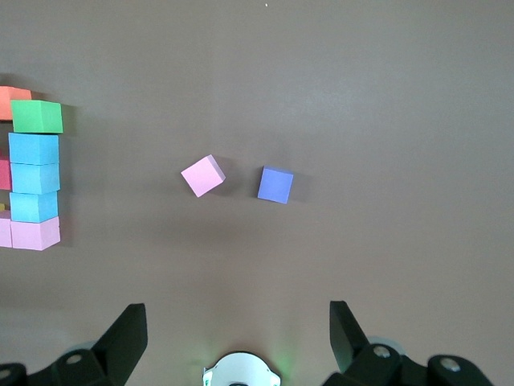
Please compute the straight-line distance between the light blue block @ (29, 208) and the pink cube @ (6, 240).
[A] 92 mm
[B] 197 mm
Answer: [A]
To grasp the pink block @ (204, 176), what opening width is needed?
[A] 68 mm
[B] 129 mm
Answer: [A]
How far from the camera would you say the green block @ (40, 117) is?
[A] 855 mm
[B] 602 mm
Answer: [B]
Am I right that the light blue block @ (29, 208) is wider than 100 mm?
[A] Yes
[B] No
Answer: [B]
